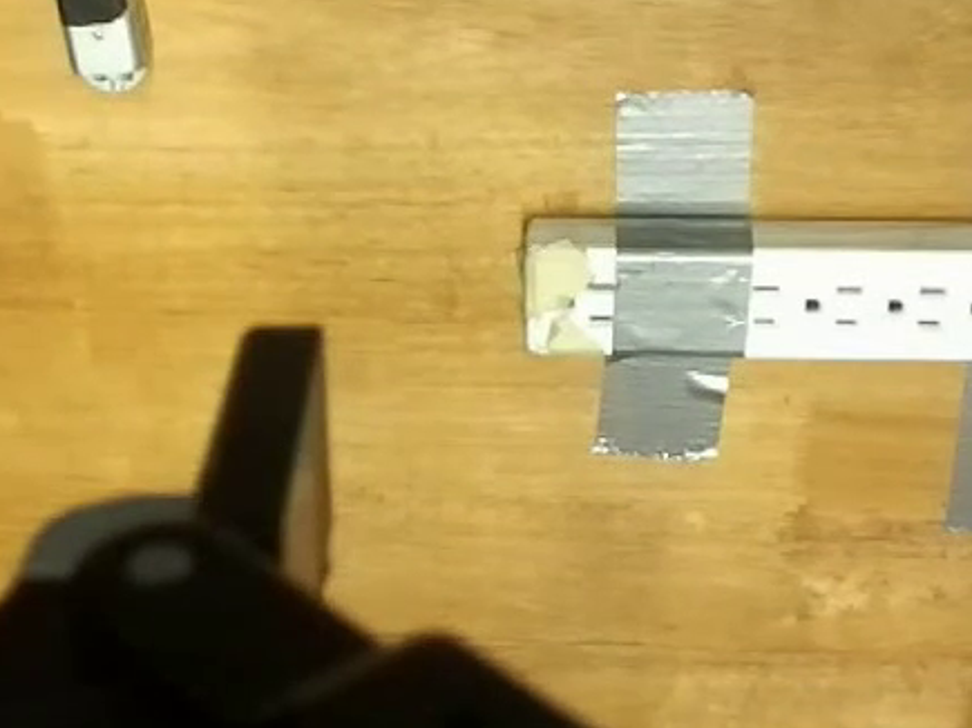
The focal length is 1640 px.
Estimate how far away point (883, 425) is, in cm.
62.5
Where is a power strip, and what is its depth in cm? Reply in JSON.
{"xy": [874, 293], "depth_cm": 57.0}
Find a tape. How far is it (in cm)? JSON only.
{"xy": [675, 126], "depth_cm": 57.4}
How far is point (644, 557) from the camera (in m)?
0.66
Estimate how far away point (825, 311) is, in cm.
57.5
